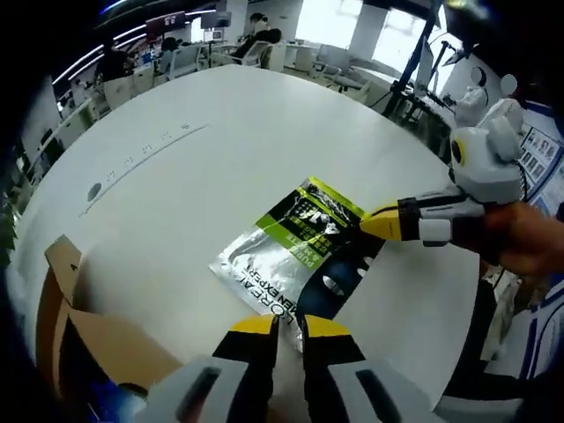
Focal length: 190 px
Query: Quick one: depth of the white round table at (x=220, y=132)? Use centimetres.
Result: About 26.5 centimetres from the camera.
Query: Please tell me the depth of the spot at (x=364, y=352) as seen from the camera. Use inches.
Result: Somewhere near 5.4 inches.
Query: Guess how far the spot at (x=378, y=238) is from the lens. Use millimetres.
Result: It's about 199 millimetres away.
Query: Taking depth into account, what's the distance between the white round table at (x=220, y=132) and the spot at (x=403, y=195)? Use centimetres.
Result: It comes to 31.4 centimetres.
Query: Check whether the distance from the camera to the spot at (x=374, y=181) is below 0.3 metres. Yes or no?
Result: yes
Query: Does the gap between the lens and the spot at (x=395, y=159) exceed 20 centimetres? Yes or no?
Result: yes
